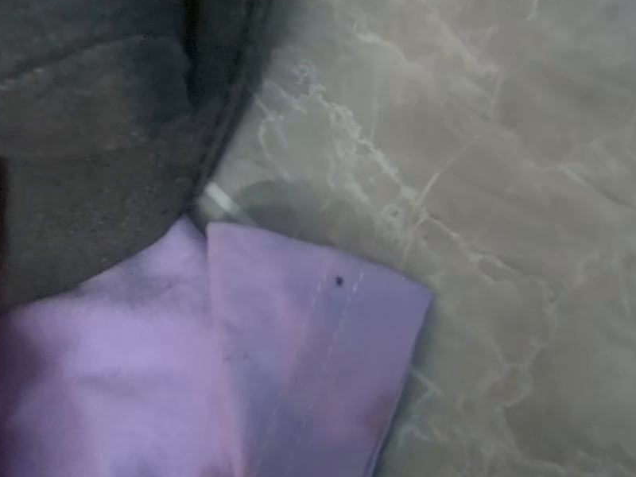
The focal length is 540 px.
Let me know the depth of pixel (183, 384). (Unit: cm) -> 13.6 cm.
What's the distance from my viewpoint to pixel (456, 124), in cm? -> 11.8 cm.
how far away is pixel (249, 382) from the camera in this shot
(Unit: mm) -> 118 mm.
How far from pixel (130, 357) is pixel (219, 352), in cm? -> 3.2 cm.
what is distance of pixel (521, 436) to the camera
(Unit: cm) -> 10.7 cm.
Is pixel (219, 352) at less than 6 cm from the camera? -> No.
